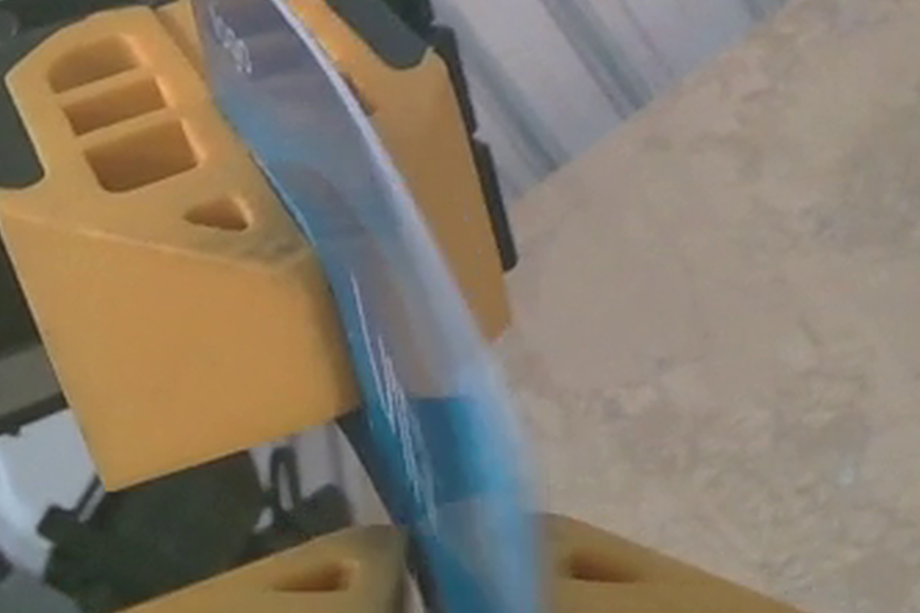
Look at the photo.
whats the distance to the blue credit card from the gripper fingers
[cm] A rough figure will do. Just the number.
2
